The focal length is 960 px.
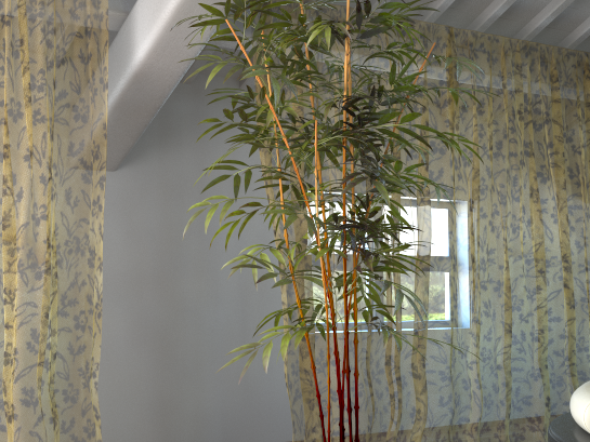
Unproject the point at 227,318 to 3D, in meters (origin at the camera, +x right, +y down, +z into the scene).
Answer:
(-0.42, 0.60, 5.92)

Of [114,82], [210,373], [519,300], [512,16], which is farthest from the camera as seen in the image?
[519,300]

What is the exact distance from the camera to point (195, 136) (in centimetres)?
586

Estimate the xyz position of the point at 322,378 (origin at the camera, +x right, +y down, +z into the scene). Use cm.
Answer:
(27, 161, 985)

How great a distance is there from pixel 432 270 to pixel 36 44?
5030 mm

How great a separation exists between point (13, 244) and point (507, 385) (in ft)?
27.1

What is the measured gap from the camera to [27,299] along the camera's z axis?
32.1 ft

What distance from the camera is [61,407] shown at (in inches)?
391

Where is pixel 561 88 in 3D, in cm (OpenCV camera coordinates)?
(290, -146, 1064)

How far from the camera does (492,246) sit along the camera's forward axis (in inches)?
408

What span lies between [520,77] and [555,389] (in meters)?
6.19

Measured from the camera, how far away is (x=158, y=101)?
16.5ft

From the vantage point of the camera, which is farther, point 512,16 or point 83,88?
point 83,88

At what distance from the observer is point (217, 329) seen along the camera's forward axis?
5.87 meters

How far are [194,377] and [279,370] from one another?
0.62 metres

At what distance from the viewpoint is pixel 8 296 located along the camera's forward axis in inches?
624

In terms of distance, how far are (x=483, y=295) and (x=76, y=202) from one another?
445 centimetres

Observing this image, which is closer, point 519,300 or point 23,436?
point 23,436

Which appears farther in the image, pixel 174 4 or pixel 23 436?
pixel 23 436

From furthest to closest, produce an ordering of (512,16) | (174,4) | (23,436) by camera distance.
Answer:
(23,436) → (512,16) → (174,4)

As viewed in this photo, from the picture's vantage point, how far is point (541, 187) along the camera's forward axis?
10895mm

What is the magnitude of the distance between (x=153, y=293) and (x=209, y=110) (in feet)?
3.90

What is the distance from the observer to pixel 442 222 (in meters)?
10.2
